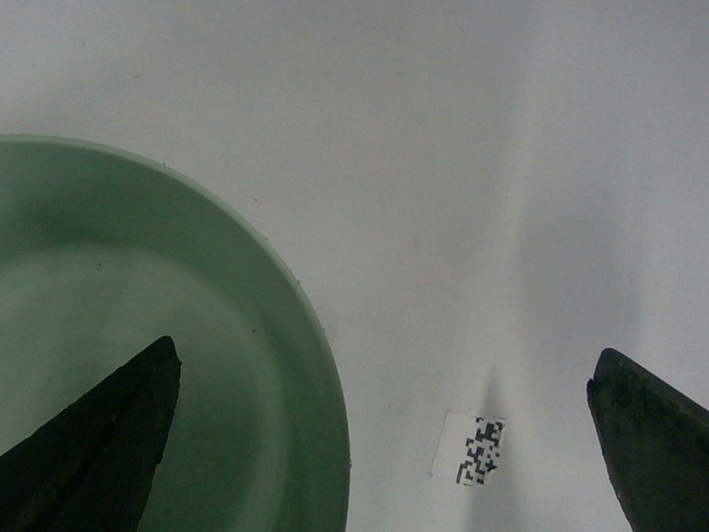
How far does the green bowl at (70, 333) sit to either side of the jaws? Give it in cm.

7.9 cm left

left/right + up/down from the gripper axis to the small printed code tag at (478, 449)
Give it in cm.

2.7 cm right / 4.5 cm down

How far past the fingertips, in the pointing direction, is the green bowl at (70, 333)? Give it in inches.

0.8 in

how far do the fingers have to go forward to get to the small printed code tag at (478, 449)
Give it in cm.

1.2 cm

